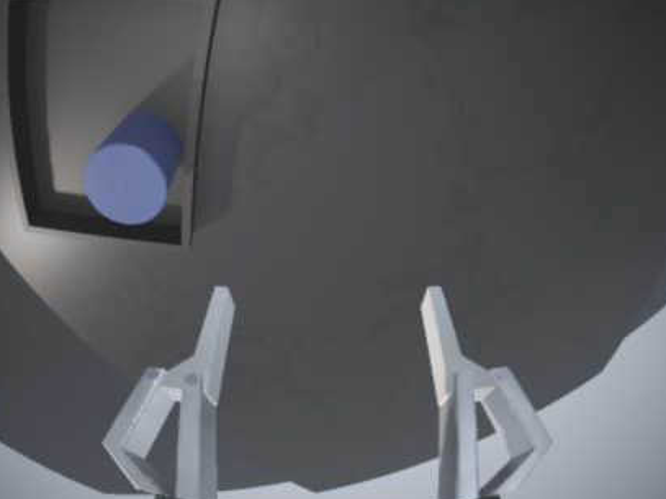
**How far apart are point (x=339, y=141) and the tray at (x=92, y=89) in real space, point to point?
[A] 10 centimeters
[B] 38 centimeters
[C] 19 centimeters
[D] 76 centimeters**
C

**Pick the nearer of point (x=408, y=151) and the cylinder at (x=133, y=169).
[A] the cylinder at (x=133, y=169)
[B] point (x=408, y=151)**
A

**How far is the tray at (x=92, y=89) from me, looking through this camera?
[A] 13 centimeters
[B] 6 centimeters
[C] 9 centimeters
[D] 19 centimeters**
D

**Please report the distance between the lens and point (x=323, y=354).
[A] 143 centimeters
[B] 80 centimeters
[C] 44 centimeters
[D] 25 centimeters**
C

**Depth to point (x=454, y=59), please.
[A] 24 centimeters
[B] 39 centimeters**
A

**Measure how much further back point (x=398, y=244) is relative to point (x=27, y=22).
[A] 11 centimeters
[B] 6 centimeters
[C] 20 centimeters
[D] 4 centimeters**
C

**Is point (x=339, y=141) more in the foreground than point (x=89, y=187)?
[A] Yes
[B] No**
B

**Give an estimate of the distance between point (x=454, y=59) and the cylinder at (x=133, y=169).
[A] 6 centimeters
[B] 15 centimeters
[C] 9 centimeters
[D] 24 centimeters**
D

